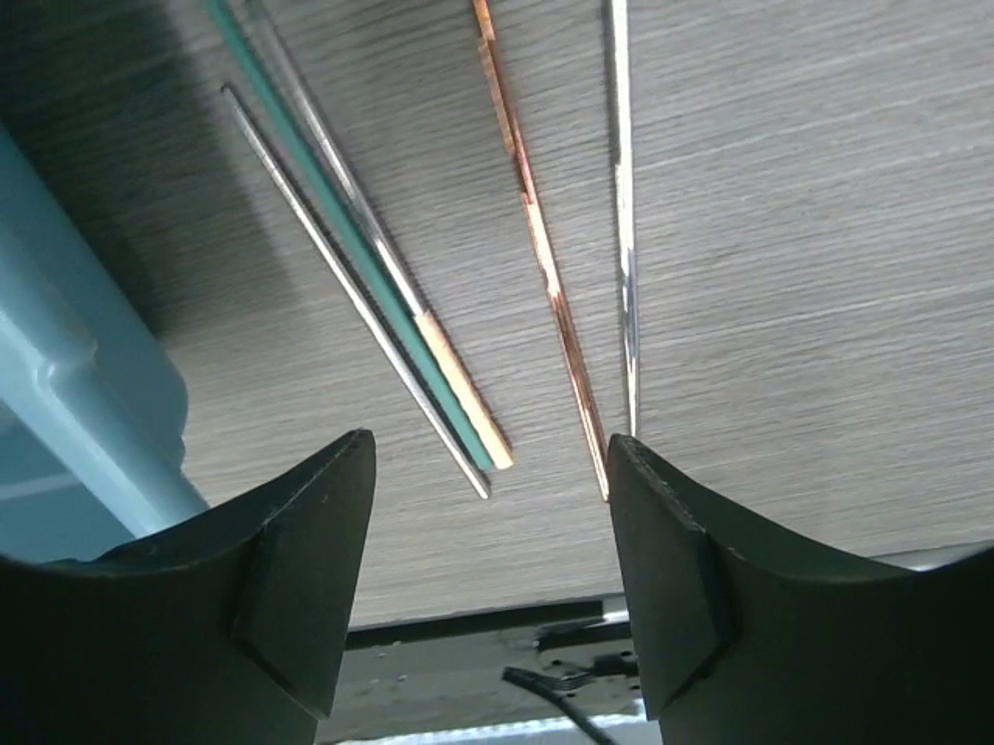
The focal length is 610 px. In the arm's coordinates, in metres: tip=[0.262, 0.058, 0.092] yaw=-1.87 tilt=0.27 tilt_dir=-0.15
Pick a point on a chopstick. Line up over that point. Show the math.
Chopstick: at (488, 39)
Where the gripper would land: (501, 294)
Gap right in the image ≈ -0.004 m
Gap up in the image ≈ 0.080 m
Image right, in the arm's axes = (cos(yaw), sin(yaw)) = (cos(-1.87), sin(-1.87)) = (-0.295, -0.956)
Image up, in the arm's axes = (-sin(yaw), cos(yaw)) = (0.956, -0.295)
Move = gap right × image right + gap up × image up = -0.004 × (-0.295, -0.956) + 0.080 × (0.956, -0.295) = (0.078, -0.020) m
New position = tip + move = (0.262, 0.058) + (0.078, -0.020) = (0.340, 0.038) m
Distance to move = √(0.078² + (-0.020)²) = 0.081 m
Already lined up (within 0.02 m)? 0.081 ≥ 0.02, so no
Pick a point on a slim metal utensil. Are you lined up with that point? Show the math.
Slim metal utensil: at (339, 267)
Where the gripper would land: (501, 294)
Gap right in the image ≈ -0.055 m
Gap up in the image ≈ 0.011 m
Image right, in the arm's axes = (cos(yaw), sin(yaw)) = (cos(-1.87), sin(-1.87)) = (-0.295, -0.956)
Image up, in the arm's axes = (-sin(yaw), cos(yaw)) = (0.956, -0.295)
Move = gap right × image right + gap up × image up = -0.055 × (-0.295, -0.956) + 0.011 × (0.956, -0.295) = (0.027, 0.049) m
New position = tip + move = (0.262, 0.058) + (0.027, 0.049) = (0.289, 0.107) m
Distance to move = √(0.027² + 0.049²) = 0.056 m
Lined up (within 0.02 m)? 0.056 ≥ 0.02, so no
